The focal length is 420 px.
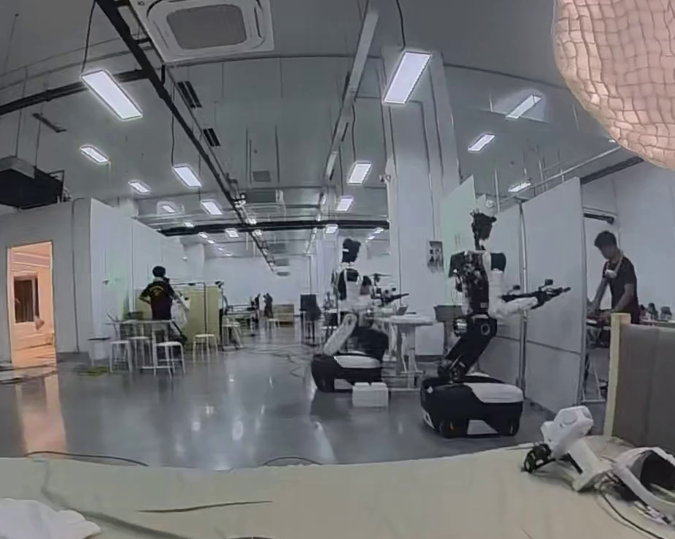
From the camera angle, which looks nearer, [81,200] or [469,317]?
[469,317]

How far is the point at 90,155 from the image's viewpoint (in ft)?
21.21

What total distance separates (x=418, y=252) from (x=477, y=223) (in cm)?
321.3

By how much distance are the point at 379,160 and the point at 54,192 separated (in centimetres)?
560.8

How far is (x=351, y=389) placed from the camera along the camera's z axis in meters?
3.86

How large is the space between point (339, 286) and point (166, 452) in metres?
2.43

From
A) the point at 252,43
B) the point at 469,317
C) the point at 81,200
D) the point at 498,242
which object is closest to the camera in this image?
the point at 469,317

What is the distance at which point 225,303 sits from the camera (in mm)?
6715

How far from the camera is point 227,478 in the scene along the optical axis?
33.31 inches

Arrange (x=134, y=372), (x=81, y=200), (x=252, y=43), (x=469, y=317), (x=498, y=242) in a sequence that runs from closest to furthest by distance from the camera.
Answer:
(x=469, y=317) → (x=252, y=43) → (x=498, y=242) → (x=134, y=372) → (x=81, y=200)

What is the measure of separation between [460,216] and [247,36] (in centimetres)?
262.4

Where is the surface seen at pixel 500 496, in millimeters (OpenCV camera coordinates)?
(371, 458, 760)

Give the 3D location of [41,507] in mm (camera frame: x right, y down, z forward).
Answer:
(-539, 419, 530)

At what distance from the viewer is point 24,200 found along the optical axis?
18.854 feet

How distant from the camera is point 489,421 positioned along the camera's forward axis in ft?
8.30

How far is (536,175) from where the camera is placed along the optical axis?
7.52 metres

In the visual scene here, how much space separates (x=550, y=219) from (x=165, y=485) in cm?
321.0

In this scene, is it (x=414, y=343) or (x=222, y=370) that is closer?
(x=414, y=343)

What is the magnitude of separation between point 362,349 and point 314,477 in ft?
11.76

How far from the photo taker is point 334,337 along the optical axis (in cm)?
416.4

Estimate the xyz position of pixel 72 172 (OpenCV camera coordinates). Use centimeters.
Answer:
(-465.7, -202.8, 649.1)

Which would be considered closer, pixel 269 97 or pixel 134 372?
pixel 134 372

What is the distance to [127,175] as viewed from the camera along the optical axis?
700.9 cm
